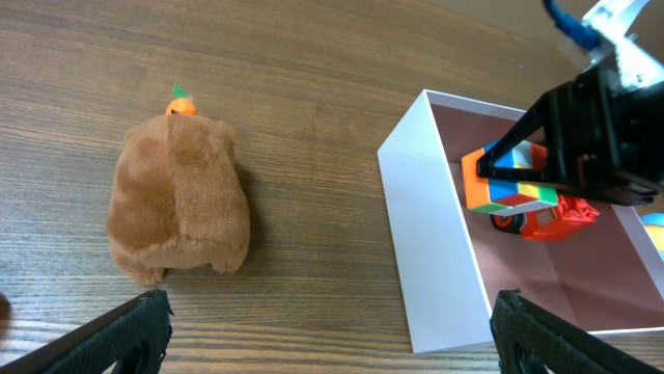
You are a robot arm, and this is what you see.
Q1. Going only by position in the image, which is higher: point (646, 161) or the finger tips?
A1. point (646, 161)

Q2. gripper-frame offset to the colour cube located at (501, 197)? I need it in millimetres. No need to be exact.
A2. right 133 mm, down 51 mm and forward 162 mm

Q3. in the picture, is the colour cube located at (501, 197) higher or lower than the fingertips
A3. higher

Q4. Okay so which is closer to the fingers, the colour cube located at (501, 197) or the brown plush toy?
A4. the brown plush toy

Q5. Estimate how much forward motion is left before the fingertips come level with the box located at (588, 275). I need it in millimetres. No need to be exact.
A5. 172 mm

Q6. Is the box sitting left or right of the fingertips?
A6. right

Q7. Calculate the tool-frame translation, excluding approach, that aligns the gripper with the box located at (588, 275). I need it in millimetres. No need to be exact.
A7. right 239 mm and down 138 mm

